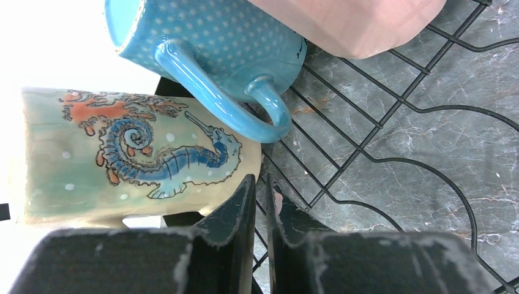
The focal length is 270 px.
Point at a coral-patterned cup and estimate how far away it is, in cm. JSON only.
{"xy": [121, 154], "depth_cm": 13.2}
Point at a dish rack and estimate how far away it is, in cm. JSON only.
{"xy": [426, 70], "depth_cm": 14.4}
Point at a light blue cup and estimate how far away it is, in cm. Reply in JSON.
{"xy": [213, 44], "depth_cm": 13.1}
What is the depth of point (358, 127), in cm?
18.2
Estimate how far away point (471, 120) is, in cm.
14.1
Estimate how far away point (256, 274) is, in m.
0.24
